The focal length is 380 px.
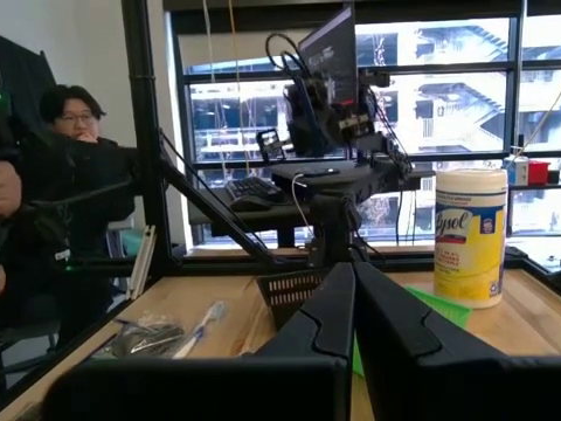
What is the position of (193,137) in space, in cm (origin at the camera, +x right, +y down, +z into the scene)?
(-79.8, -68.1, 366.1)

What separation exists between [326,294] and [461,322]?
42.4 cm

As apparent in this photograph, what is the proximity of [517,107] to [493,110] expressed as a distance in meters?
0.208

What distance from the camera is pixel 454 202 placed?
1.787 feet

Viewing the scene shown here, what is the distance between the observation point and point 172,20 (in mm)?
3538

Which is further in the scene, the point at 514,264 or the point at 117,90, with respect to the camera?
the point at 117,90

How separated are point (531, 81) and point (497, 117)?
42.9cm

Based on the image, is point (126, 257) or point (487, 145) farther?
point (487, 145)

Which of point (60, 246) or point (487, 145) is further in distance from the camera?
point (487, 145)

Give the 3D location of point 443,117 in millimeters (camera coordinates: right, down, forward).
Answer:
(1512, -860, 3378)

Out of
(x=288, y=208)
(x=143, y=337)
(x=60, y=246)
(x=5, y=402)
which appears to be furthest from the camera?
(x=288, y=208)

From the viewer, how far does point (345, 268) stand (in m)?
0.098

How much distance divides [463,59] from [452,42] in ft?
0.576

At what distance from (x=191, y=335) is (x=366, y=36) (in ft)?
11.469

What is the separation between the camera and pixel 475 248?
537mm

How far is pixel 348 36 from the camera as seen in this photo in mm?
1141

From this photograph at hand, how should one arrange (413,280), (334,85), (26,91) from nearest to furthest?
1. (413,280)
2. (334,85)
3. (26,91)

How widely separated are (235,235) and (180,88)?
3163 millimetres

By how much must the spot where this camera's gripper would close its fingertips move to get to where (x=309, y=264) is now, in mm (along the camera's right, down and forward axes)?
(37, 90, 653)

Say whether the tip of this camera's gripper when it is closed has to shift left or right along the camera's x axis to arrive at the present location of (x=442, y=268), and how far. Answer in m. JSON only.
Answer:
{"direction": "right", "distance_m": 0.234}

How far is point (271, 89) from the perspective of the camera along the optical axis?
3.488 m

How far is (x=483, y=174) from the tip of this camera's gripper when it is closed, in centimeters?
50.8

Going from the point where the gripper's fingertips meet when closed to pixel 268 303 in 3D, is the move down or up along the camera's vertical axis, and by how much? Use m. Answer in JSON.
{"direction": "down", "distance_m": 0.121}

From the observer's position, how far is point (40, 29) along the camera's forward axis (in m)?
2.813

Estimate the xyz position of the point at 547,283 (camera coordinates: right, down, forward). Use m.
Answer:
(0.465, 0.128, 0.613)

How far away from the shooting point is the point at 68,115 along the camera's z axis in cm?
167.0

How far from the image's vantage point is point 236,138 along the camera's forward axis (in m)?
3.593
